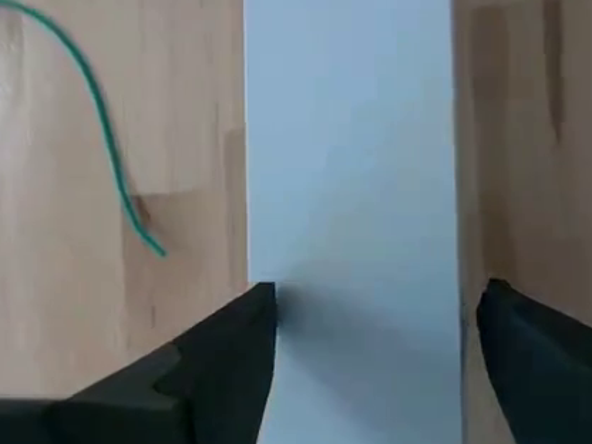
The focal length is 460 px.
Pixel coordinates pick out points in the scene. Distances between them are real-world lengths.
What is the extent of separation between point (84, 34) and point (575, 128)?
183mm

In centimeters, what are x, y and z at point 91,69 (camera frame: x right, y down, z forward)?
(-7.9, -6.0, 18.5)

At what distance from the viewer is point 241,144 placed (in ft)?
0.551

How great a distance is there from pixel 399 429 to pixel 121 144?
142 millimetres

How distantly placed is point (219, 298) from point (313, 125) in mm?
88

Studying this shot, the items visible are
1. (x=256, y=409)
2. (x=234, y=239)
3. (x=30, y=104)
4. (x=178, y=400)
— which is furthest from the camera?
(x=30, y=104)

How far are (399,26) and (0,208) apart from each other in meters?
0.177

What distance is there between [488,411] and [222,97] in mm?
142

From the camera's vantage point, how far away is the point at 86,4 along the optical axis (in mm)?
186

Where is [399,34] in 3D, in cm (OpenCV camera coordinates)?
(2.3, -4.1, 9.9)

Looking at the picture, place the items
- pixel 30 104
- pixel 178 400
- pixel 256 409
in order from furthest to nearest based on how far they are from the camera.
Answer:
1. pixel 30 104
2. pixel 256 409
3. pixel 178 400

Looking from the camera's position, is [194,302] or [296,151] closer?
[296,151]

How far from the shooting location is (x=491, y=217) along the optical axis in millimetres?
145

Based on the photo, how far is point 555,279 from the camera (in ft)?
0.458

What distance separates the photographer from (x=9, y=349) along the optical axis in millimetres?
195

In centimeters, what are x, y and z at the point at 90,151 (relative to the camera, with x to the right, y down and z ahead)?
(-7.9, -2.7, 18.5)

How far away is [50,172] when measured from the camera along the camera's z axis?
190 millimetres

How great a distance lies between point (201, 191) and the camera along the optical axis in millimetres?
172

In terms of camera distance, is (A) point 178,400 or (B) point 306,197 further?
(B) point 306,197

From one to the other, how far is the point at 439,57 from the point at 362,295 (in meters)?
0.054

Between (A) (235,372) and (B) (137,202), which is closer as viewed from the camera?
(A) (235,372)

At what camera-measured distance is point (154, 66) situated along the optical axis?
17.8 cm

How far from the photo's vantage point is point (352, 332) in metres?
0.102
